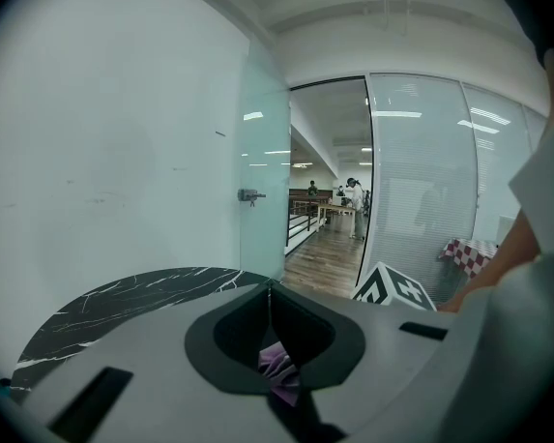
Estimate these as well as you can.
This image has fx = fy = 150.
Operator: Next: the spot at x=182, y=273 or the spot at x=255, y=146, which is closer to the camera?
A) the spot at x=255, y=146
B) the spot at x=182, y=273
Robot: B
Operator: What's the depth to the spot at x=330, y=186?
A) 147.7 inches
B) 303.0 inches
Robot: A
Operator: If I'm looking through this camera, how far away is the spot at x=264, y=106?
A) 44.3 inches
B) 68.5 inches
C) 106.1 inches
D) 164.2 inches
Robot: A
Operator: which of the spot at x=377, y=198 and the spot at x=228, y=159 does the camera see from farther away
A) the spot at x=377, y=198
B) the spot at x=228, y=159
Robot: A
